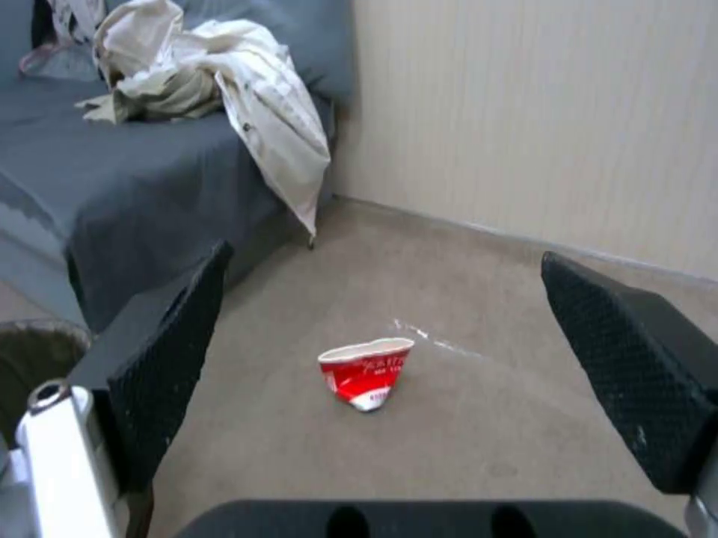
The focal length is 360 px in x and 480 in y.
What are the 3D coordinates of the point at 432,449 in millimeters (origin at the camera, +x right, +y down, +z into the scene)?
(110, 202, 552)

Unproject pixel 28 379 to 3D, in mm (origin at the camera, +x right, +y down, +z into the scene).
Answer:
(-346, 85, 380)

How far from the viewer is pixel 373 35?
1.003 meters

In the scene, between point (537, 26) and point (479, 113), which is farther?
point (479, 113)

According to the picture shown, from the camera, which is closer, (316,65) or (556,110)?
(556,110)

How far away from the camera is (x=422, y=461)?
538 mm

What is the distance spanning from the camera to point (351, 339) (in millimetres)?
739

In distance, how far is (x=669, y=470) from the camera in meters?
0.074

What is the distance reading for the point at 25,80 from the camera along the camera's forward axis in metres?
1.305

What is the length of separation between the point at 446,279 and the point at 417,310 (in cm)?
12.6

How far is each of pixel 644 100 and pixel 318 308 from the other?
0.784 meters

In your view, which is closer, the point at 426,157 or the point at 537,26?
the point at 537,26

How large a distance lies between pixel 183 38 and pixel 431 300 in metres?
0.792

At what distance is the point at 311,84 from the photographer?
3.215 feet

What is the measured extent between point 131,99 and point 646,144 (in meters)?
1.160

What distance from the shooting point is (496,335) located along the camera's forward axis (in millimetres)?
732

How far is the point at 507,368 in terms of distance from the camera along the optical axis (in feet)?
2.180

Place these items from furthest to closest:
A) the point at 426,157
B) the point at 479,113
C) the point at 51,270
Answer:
the point at 426,157
the point at 479,113
the point at 51,270

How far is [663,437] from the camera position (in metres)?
0.075

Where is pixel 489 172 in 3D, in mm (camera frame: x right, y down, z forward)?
(348, -197, 981)

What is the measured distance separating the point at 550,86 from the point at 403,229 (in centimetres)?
45.1

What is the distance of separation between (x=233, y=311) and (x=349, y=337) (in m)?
0.270

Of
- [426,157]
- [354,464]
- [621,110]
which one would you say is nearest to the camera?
[354,464]
